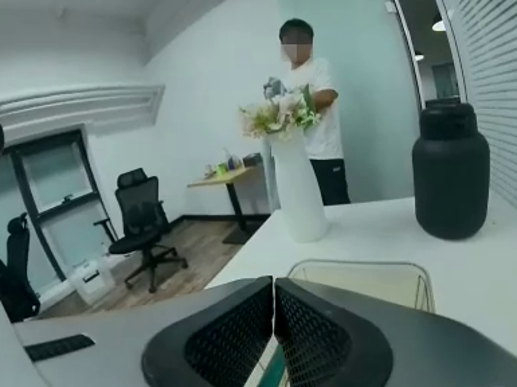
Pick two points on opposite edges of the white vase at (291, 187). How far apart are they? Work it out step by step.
Real size ≈ 8.2 cm
Opposite edges: (278, 191), (316, 181)
Size in the image = sqrt((316 - 278)^2 + (191 - 181)^2) = 39 px
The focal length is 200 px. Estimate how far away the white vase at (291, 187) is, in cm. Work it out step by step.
Distance from the camera = focal length * real size / size in the image = 200 * 8.2 / 39 = 42.1 cm
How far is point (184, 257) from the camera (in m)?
2.06
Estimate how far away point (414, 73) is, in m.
1.25
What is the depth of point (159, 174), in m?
2.99
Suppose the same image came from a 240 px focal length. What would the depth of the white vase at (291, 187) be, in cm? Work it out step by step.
Distance from the camera = focal length * real size / size in the image = 240 * 8.2 / 39 = 50.5 cm
